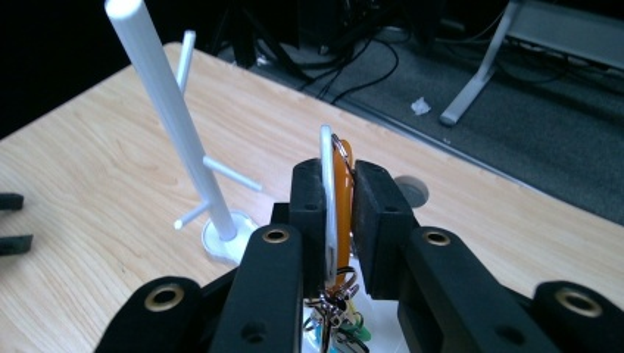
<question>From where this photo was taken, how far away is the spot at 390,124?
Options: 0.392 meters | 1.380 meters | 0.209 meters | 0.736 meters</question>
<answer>1.380 meters</answer>
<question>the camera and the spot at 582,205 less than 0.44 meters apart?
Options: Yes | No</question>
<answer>No</answer>
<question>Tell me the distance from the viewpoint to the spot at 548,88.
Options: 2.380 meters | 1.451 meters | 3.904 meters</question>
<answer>1.451 meters</answer>
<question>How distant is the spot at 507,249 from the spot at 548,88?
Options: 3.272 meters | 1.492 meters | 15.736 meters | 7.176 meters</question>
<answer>1.492 meters</answer>
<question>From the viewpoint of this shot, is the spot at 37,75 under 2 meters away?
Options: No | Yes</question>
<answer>Yes</answer>
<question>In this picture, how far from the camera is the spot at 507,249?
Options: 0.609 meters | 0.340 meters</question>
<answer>0.340 meters</answer>
